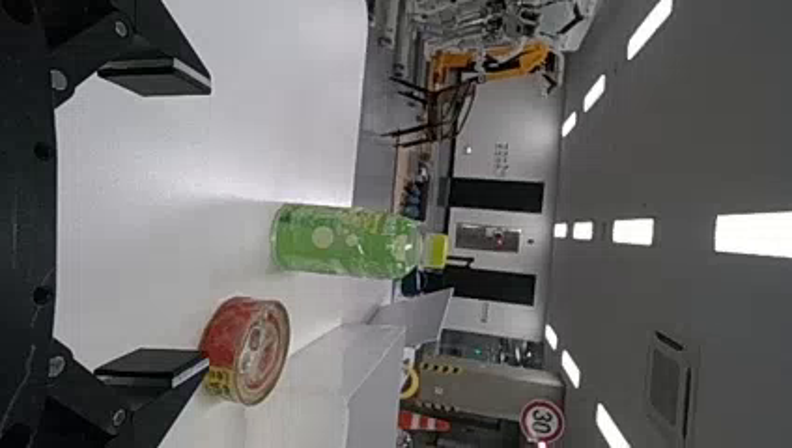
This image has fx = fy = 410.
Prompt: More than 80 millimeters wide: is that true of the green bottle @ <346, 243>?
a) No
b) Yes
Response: a

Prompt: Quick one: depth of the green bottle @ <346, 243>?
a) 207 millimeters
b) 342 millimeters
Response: b

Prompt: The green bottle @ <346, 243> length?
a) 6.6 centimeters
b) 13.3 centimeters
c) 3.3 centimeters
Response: b

